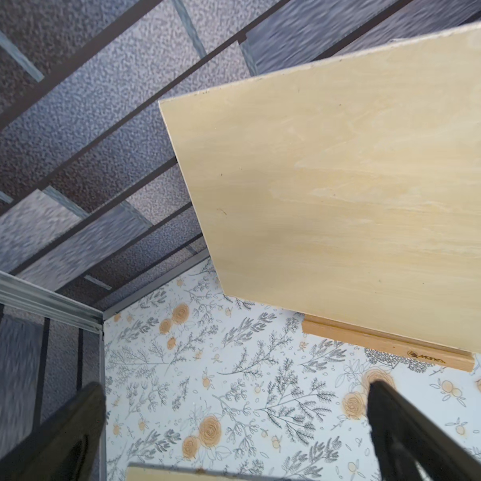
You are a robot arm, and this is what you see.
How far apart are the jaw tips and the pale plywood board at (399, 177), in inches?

9.1

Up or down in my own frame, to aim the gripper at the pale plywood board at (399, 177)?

up

